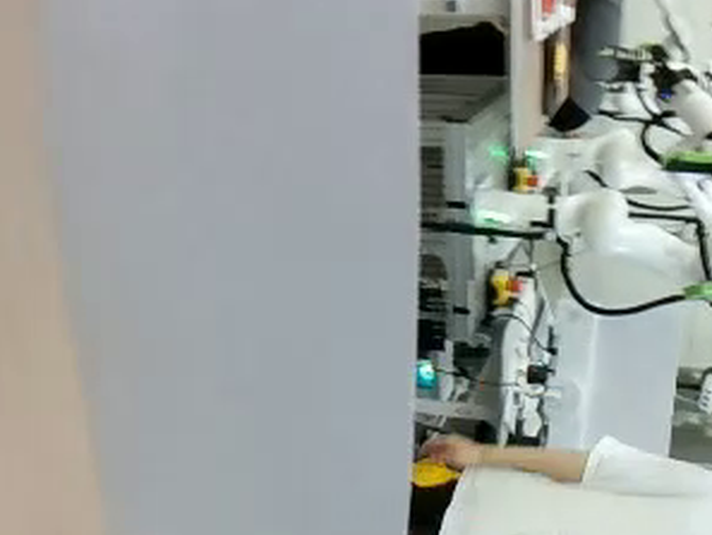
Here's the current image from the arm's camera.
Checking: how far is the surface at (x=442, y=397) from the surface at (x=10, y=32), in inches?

About 98.9 in, straight-line.

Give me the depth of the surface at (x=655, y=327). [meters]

Maybe 2.451 m.

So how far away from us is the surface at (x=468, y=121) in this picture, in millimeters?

It's about 2210 mm away.

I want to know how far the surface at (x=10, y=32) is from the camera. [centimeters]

Approximately 37.8 cm.

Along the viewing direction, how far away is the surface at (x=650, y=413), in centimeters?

Roughly 242.4 cm.

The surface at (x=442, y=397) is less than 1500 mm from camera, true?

No.

